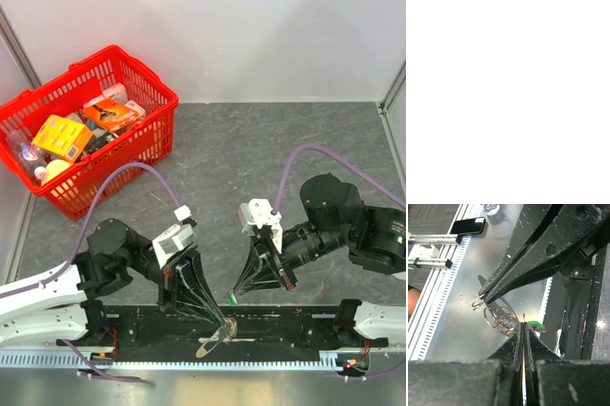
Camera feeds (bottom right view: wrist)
Farther one, the phone at <467, 225> or pixel <495, 381>? Answer: the phone at <467, 225>
I wonder if pixel <537, 289> is further away from the camera than pixel <511, 223>. (Y/N) Answer: N
farther from camera: pixel <529, 308> or pixel <450, 251>? Answer: pixel <450, 251>
Report the depth value at pixel <410, 223>. Answer: approx. 94.2 inches
